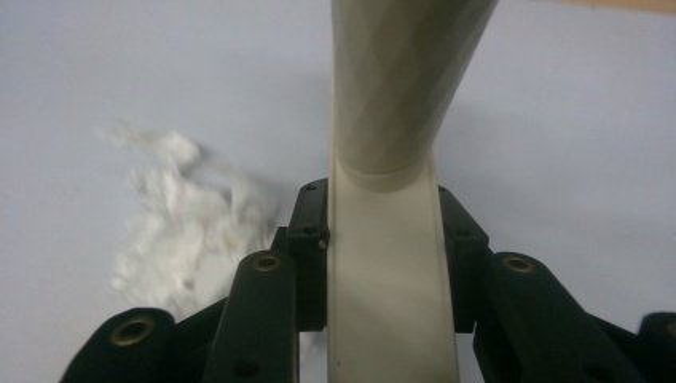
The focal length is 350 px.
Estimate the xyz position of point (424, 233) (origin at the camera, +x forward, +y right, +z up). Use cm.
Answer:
(8.0, 2.0, -1.0)

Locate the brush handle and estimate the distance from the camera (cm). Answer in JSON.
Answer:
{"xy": [391, 264], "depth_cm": 7.7}

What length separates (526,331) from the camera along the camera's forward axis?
0.053 meters

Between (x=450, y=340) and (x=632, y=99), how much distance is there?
223mm

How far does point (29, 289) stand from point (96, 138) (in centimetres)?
10.0

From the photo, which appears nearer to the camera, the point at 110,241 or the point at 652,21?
the point at 110,241

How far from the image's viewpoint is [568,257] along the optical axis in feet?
0.557

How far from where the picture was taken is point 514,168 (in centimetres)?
19.4

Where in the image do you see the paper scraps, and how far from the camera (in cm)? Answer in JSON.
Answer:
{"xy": [192, 222], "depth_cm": 19.8}

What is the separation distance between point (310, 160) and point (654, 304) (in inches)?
7.21

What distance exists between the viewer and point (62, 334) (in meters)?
0.177

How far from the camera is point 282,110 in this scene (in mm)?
227

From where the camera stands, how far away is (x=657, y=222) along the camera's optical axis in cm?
17.3

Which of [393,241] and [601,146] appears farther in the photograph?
[601,146]

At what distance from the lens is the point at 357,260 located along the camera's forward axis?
3.08 inches

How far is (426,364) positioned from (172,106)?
235 mm

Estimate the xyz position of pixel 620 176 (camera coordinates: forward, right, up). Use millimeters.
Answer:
(186, 153, 8)

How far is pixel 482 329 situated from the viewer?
0.072 m
